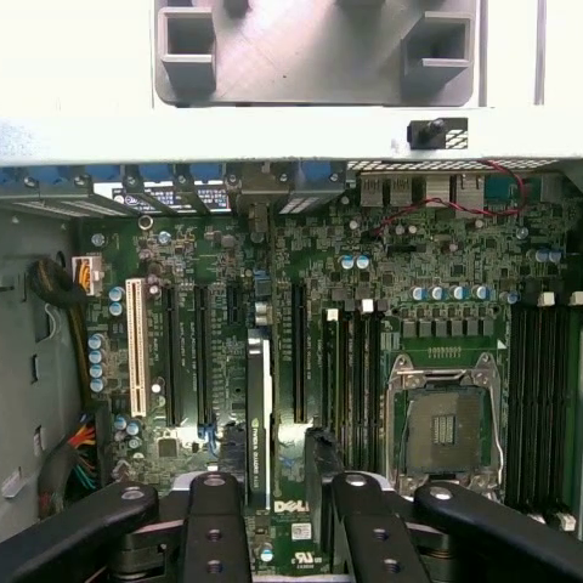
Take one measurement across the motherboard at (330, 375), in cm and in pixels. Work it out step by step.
Physical size ~ 30.3 cm
Endpoints: (110, 412), (571, 335)
Size in pixels = sqrt((571 - 110)**2 + (412 - 335)**2) = 467 px
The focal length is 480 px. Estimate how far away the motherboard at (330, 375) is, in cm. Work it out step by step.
Distance from the camera = focal length * physical size / size in pixels = 480 * 30.3 / 467 = 31.1 cm
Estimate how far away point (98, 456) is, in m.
0.287
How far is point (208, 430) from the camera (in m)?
0.309
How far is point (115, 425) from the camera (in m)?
0.302
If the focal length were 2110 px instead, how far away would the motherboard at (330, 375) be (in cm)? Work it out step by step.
Distance from the camera = focal length * physical size / size in pixels = 2110 * 30.3 / 467 = 136.9 cm
